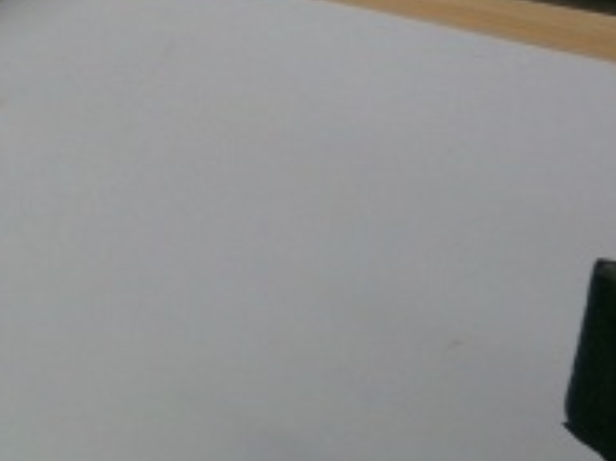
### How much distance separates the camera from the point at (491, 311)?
around 278 millimeters

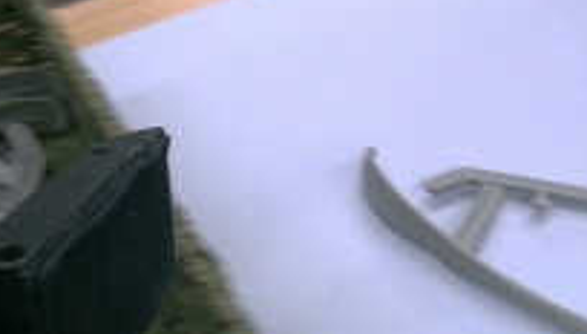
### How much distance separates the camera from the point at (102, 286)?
around 77 millimeters

